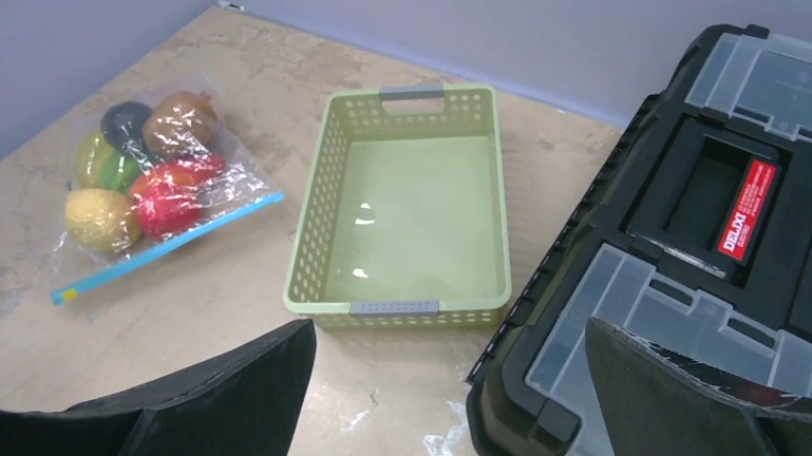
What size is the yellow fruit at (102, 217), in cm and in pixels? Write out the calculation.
Physical size ~ 7.0 cm
Edge pixels: (102, 190), (102, 251)
Apparent size = 251 - 190 = 61 px
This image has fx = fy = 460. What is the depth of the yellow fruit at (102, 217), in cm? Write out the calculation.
Distance = focal length * physical size / apparent size = 460 * 7.0 / 61 = 52.8 cm
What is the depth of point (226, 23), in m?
0.82
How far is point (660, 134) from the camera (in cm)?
34.1
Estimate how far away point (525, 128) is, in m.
0.64
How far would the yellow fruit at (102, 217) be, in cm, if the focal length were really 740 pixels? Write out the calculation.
Distance = focal length * physical size / apparent size = 740 * 7.0 / 61 = 84.9 cm
